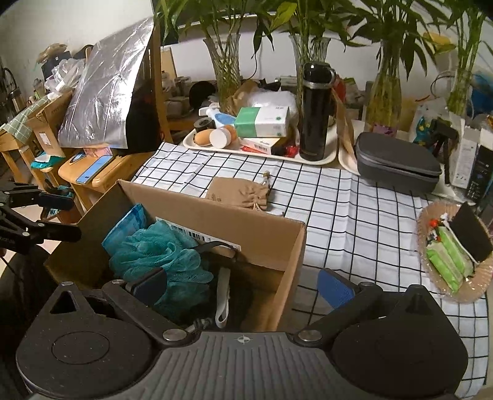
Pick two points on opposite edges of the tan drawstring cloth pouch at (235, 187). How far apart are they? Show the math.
True span: about 13.1 cm
Edges: (209, 184), (269, 192)
Span in pixels = sqrt((269 - 209)^2 + (192 - 184)^2) = 61 px
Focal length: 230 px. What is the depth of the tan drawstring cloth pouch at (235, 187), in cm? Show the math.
Distance = focal length * true span / span in pixels = 230 * 13.1 / 61 = 49.4 cm
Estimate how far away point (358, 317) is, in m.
0.064
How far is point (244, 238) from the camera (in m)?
0.250
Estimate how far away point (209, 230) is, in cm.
26.7
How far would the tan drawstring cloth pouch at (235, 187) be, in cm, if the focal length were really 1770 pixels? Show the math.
Distance = focal length * true span / span in pixels = 1770 * 13.1 / 61 = 380.1 cm
